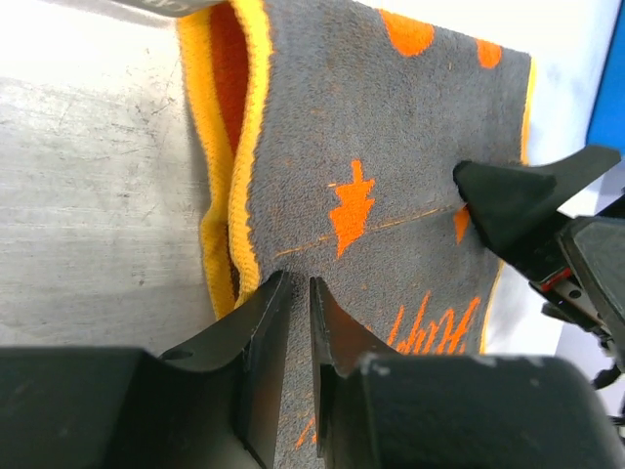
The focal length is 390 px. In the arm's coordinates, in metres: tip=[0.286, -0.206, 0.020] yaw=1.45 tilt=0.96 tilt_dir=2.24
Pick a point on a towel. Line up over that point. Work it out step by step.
Towel: pixel (339, 109)
Where the gripper would land: (296, 282)
Error right in the picture ≈ 0.022 m
Error up in the picture ≈ 0.065 m
Picture right, in the arm's axes = (cos(yaw), sin(yaw)) = (cos(1.45), sin(1.45)) = (0.121, 0.993)
Picture up, in the arm's axes = (-sin(yaw), cos(yaw)) = (-0.993, 0.121)
Move = error right × picture right + error up × picture up = 0.022 × (0.121, 0.993) + 0.065 × (-0.993, 0.121) = (-0.062, 0.030) m
Target = tip + move = (0.286, -0.206) + (-0.062, 0.030) = (0.224, -0.176) m
Distance to move = √((-0.062)² + 0.030²) = 0.069 m
Already lined up (within 0.02 m)? 0.069 ≥ 0.02, so no
